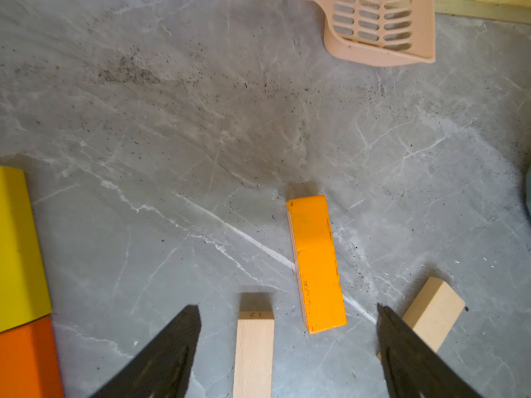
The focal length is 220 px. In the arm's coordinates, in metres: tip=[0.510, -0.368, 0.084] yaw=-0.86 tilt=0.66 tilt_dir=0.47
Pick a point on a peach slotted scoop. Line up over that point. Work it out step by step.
Peach slotted scoop: pixel (380, 31)
Where the gripper would land: (266, 282)
Error right in the picture ≈ 0.097 m
Error up in the picture ≈ 0.199 m
Picture right, in the arm's axes = (cos(yaw), sin(yaw)) = (cos(-0.86), sin(-0.86)) = (0.652, -0.758)
Picture up, in the arm's axes = (-sin(yaw), cos(yaw)) = (0.758, 0.652)
Move = error right × picture right + error up × picture up = 0.097 × (0.652, -0.758) + 0.199 × (0.758, 0.652) = (0.214, 0.056) m
New position = tip + move = (0.510, -0.368) + (0.214, 0.056) = (0.724, -0.312) m
Length of the move = √(0.214² + 0.056²) = 0.221 m
Lined up already (within 0.02 m)? 0.221 ≥ 0.02, so no
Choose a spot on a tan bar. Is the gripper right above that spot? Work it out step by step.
Tan bar: pixel (255, 354)
Where the gripper would land: (266, 282)
Error right in the picture ≈ -0.008 m
Error up in the picture ≈ -0.039 m
Picture right, in the arm's axes = (cos(yaw), sin(yaw)) = (cos(-0.86), sin(-0.86)) = (0.652, -0.758)
Picture up, in the arm's axes = (-sin(yaw), cos(yaw)) = (0.758, 0.652)
Move = error right × picture right + error up × picture up = -0.008 × (0.652, -0.758) + (-0.039) × (0.758, 0.652) = (-0.035, -0.019) m
New position = tip + move = (0.510, -0.368) + (-0.035, -0.019) = (0.475, -0.387) m
Length of the move = √((-0.035)² + (-0.019)²) = 0.040 m
Lined up (within 0.02 m)? 0.040 ≥ 0.02, so no
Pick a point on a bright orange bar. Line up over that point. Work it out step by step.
Bright orange bar: pixel (316, 265)
Where the gripper would land: (266, 282)
Error right in the picture ≈ 0.034 m
Error up in the picture ≈ 0.013 m
Picture right, in the arm's axes = (cos(yaw), sin(yaw)) = (cos(-0.86), sin(-0.86)) = (0.652, -0.758)
Picture up, in the arm's axes = (-sin(yaw), cos(yaw)) = (0.758, 0.652)
Move = error right × picture right + error up × picture up = 0.034 × (0.652, -0.758) + 0.013 × (0.758, 0.652) = (0.032, -0.017) m
New position = tip + move = (0.510, -0.368) + (0.032, -0.017) = (0.542, -0.385) m
Length of the move = √(0.032² + (-0.017)²) = 0.036 m
Lined up already (within 0.02 m)? 0.036 ≥ 0.02, so no
